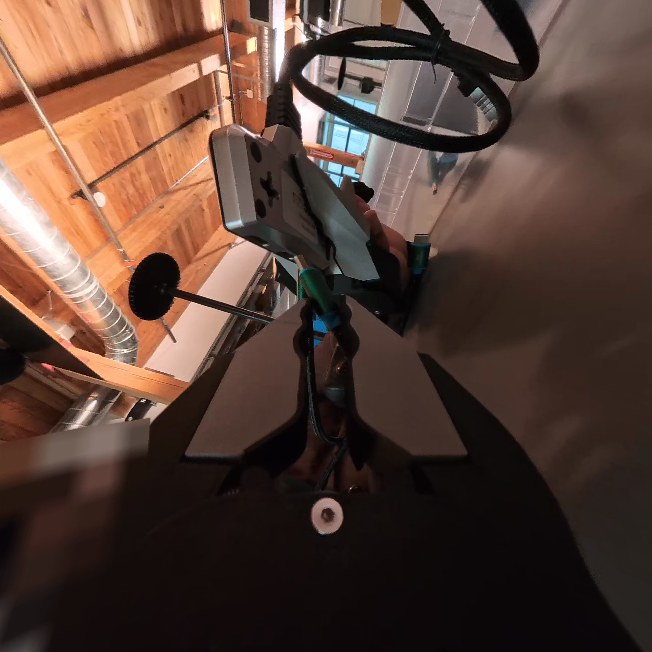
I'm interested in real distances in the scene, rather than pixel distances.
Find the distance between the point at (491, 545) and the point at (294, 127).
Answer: 186 millimetres
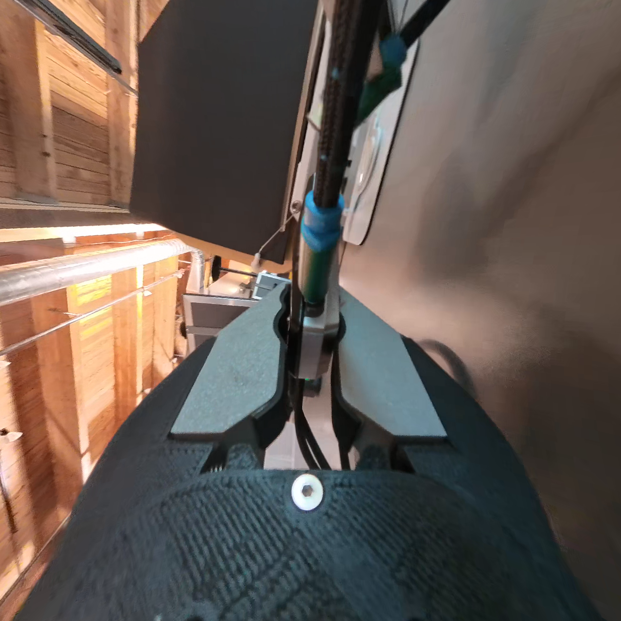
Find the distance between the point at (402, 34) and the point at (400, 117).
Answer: 225 millimetres
